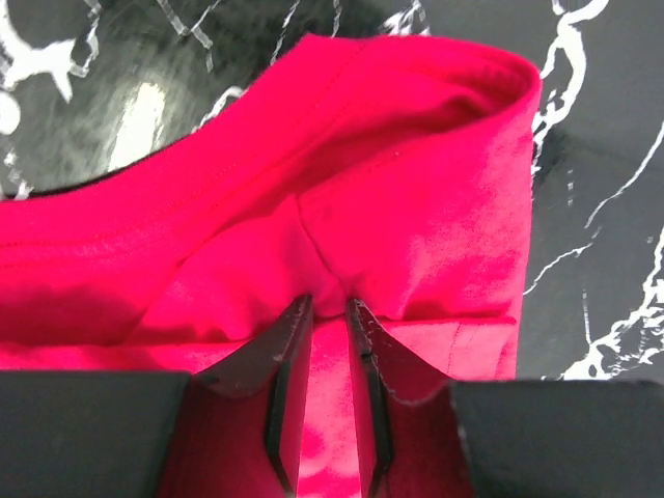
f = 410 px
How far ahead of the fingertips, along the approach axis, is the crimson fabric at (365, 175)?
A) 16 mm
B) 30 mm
A

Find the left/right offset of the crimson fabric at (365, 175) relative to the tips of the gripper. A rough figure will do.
Right 12 mm

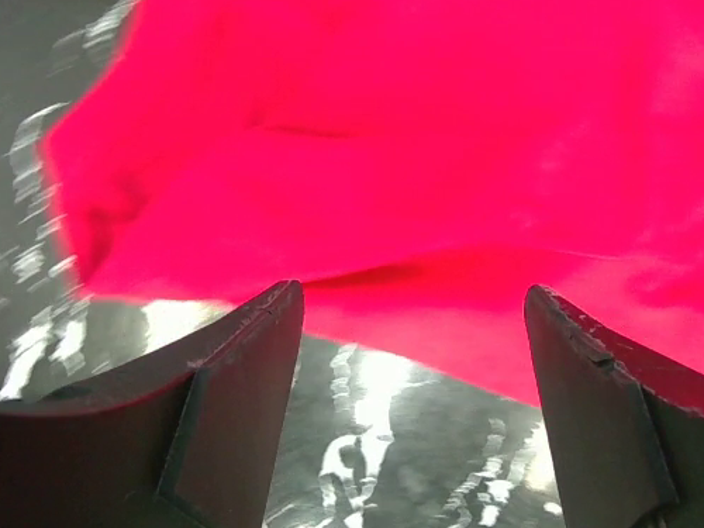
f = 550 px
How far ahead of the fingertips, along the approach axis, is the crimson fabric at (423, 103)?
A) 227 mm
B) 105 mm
B

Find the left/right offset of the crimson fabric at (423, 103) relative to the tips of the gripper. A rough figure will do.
Right 2 mm

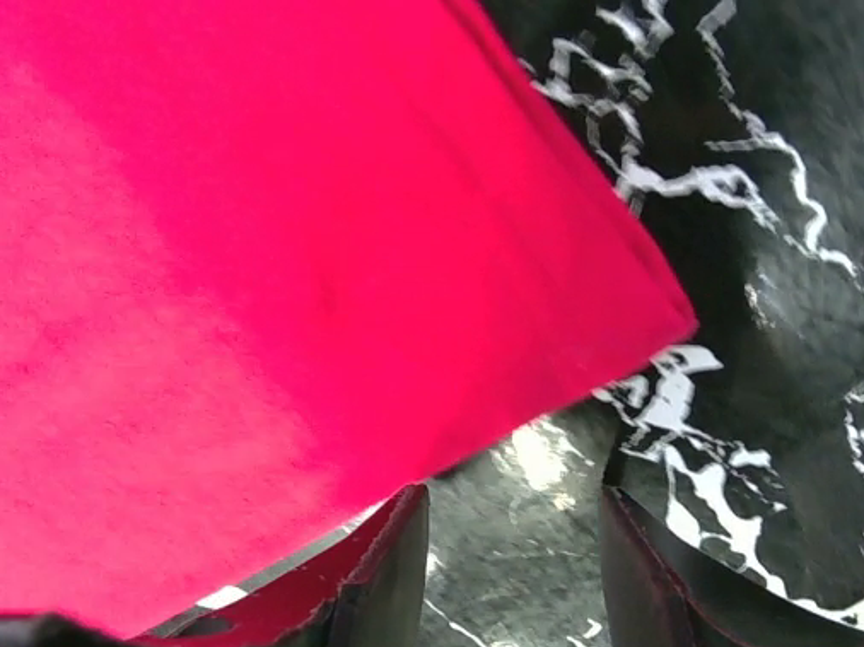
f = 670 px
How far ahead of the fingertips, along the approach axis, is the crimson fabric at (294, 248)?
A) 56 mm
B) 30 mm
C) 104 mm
B

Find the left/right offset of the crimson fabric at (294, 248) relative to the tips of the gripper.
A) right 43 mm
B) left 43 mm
B

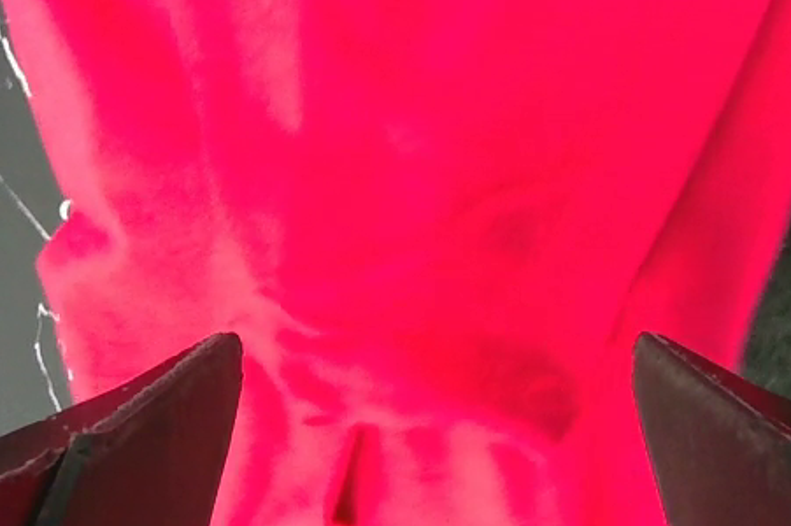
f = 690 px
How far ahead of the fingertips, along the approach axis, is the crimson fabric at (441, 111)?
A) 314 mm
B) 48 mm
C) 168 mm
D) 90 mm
B

